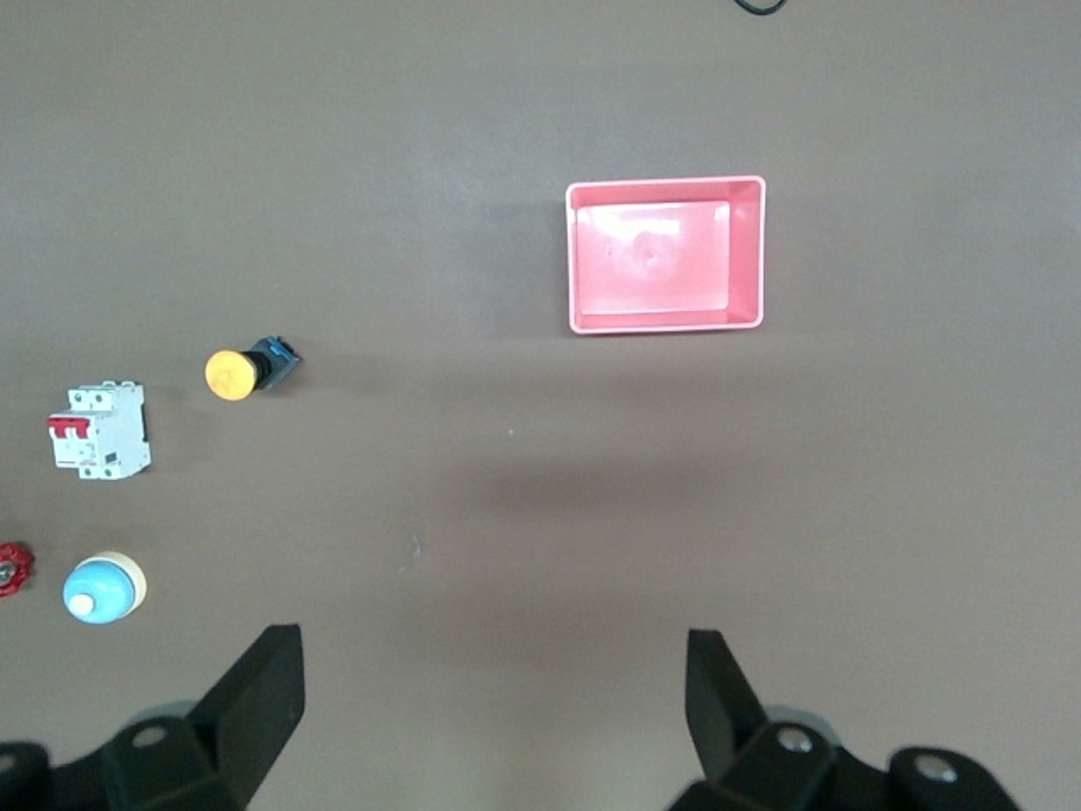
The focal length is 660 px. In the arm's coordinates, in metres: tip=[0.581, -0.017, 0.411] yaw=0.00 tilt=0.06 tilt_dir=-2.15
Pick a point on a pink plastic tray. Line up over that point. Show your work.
Pink plastic tray: at (666, 252)
Where the gripper would land: (544, 396)
Gap right in the image ≈ 0.104 m
Gap up in the image ≈ 0.120 m
Image right, in the arm's axes = (cos(yaw), sin(yaw)) = (cos(0.00), sin(0.00)) = (1.000, 0.000)
Image up, in the arm's axes = (-sin(yaw), cos(yaw)) = (0.000, 1.000)
Move = gap right · image right + gap up · image up = 0.104 · (1.000, 0.000) + 0.120 · (0.000, 1.000) = (0.104, 0.120) m
Target = tip + move = (0.581, -0.017) + (0.104, 0.120) = (0.685, 0.103) m
Length of the move = √(0.104² + 0.120²) = 0.159 m
Lined up before the move (within 0.02 m)? 0.159 ≥ 0.02, so no
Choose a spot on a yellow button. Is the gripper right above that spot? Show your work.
Yellow button: at (230, 372)
Where the gripper would land: (544, 396)
Gap right in the image ≈ -0.235 m
Gap up in the image ≈ 0.033 m
Image right, in the arm's axes = (cos(yaw), sin(yaw)) = (cos(0.00), sin(0.00)) = (1.000, 0.000)
Image up, in the arm's axes = (-sin(yaw), cos(yaw)) = (0.000, 1.000)
Move = gap right · image right + gap up · image up = -0.235 · (1.000, 0.000) + 0.033 · (0.000, 1.000) = (-0.235, 0.033) m
Target = tip + move = (0.581, -0.017) + (-0.235, 0.033) = (0.346, 0.016) m
Length of the move = √((-0.235)² + 0.033²) = 0.237 m
Lined up (within 0.02 m)? 0.237 ≥ 0.02, so no
